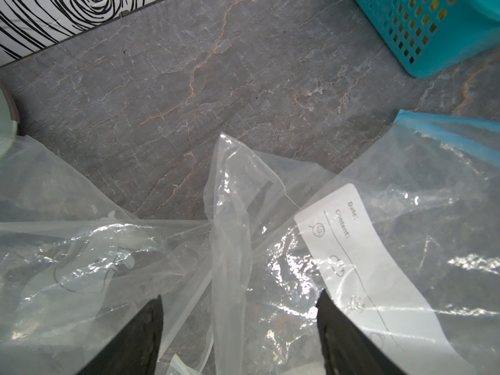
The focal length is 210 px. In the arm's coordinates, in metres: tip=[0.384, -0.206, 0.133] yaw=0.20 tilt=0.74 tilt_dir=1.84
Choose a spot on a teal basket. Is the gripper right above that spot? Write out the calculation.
Teal basket: at (434, 33)
Going straight down, the gripper lands at: (245, 275)
Gap right in the image ~ 0.179 m
Gap up in the image ~ 0.204 m
Image right, in the arm's axes = (cos(yaw), sin(yaw)) = (cos(0.20), sin(0.20)) = (0.980, 0.199)
Image up, in the arm's axes = (-sin(yaw), cos(yaw)) = (-0.199, 0.980)
Move = gap right * image right + gap up * image up = 0.179 * (0.980, 0.199) + 0.204 * (-0.199, 0.980) = (0.135, 0.236) m
Goal = tip + move = (0.384, -0.206) + (0.135, 0.236) = (0.519, 0.030) m
Distance to move = sqrt(0.135**2 + 0.236**2) = 0.272 m
Lined up (within 0.02 m)? 0.272 >= 0.02, so no
